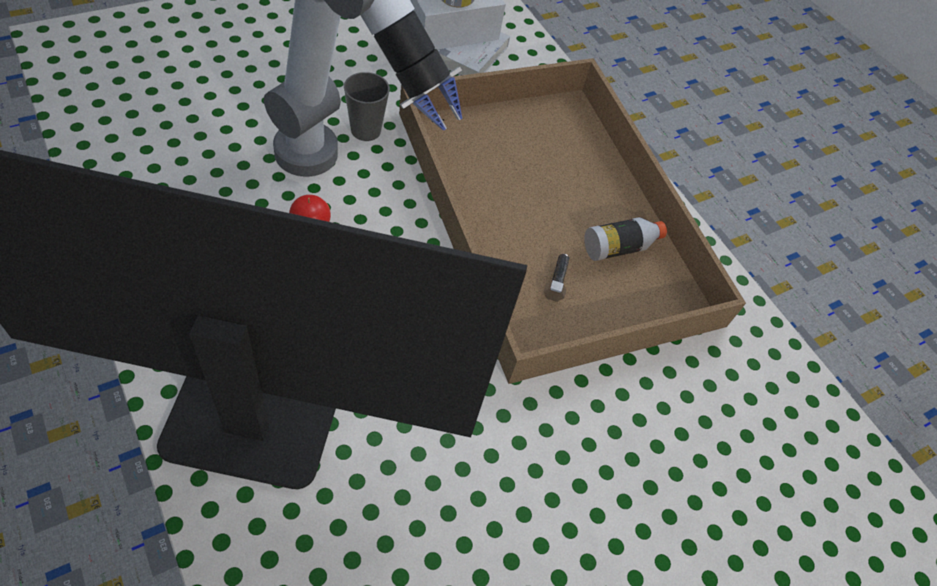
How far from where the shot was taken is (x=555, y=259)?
1.28 metres

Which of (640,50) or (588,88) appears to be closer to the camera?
(588,88)

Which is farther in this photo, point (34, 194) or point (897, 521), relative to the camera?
point (897, 521)

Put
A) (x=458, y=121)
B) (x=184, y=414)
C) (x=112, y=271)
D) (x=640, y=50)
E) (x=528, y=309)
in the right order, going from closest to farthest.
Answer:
(x=112, y=271)
(x=184, y=414)
(x=528, y=309)
(x=458, y=121)
(x=640, y=50)

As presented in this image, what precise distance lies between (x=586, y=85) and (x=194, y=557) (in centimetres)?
111.7

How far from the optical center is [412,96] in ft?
3.26

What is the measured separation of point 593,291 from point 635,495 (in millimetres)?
348

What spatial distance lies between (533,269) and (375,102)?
400 mm

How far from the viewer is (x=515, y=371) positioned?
110.8 centimetres

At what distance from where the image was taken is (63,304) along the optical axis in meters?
0.86

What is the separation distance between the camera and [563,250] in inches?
51.07

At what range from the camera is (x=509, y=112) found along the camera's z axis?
1473 mm

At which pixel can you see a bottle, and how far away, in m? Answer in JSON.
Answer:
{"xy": [622, 237], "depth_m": 1.259}

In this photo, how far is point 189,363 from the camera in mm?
932

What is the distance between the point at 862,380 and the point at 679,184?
0.84 metres

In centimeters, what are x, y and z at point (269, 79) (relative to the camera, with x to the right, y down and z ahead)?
(-38.6, -41.3, 144.1)

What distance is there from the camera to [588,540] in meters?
1.02

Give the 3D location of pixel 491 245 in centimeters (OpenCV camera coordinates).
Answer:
(4.0, -8.1, 128.2)

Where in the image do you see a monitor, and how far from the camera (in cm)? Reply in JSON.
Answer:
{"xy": [249, 313], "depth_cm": 80.2}
